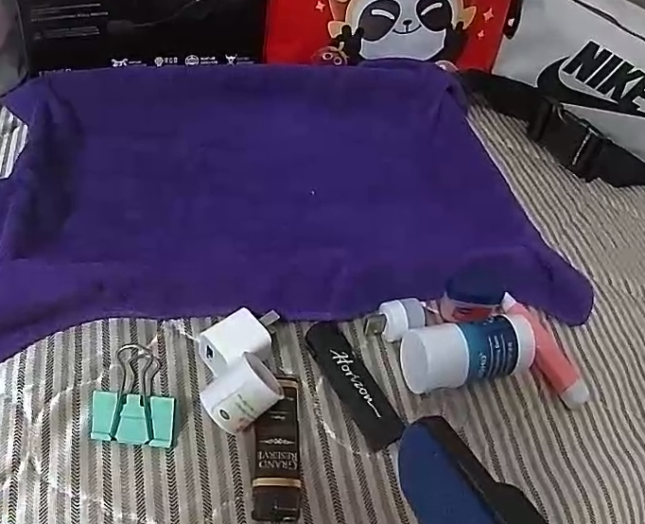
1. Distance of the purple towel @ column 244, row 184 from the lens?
approximately 0.40 meters
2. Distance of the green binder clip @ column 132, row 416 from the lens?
approximately 0.27 meters
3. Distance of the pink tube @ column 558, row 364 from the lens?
approximately 0.34 meters
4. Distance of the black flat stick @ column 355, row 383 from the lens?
approximately 0.31 meters
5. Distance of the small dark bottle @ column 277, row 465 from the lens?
approximately 0.27 meters
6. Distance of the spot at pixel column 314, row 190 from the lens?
approximately 0.41 meters
